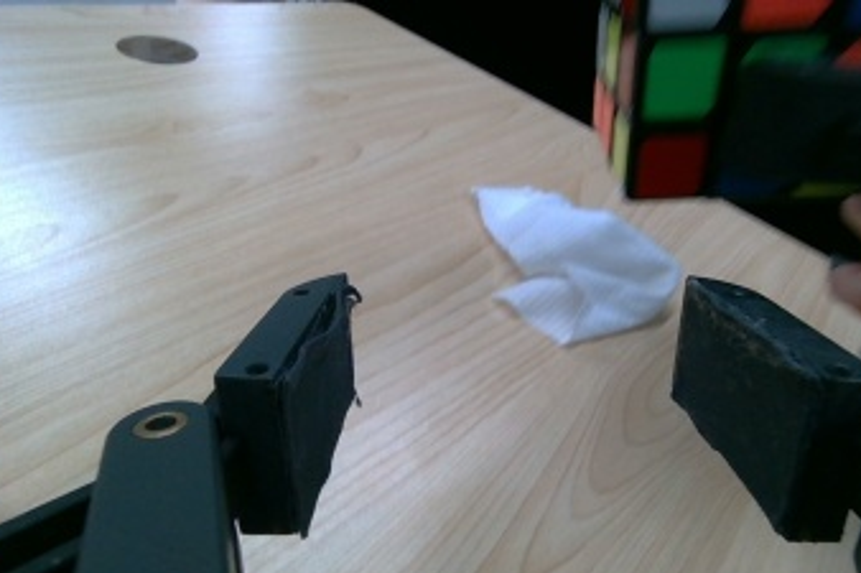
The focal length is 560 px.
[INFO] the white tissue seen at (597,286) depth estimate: 27.0 cm
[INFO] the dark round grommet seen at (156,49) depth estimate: 37.2 cm
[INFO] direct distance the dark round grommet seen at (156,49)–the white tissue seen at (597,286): 33.5 cm
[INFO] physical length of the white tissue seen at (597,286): 10.8 cm
